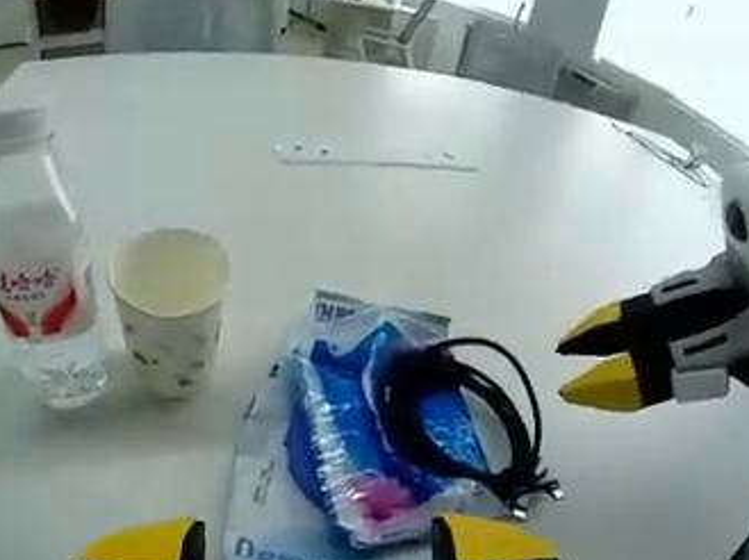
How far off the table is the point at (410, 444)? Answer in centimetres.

2.8 cm

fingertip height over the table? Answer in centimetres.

11.3 cm

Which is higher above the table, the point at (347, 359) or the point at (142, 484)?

the point at (347, 359)

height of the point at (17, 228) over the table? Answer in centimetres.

12.4 cm

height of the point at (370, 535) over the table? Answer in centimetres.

2.1 cm

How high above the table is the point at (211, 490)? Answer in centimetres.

0.0 cm

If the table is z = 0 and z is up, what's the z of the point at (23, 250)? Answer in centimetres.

11.4 cm

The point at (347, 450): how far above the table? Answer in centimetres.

2.2 cm

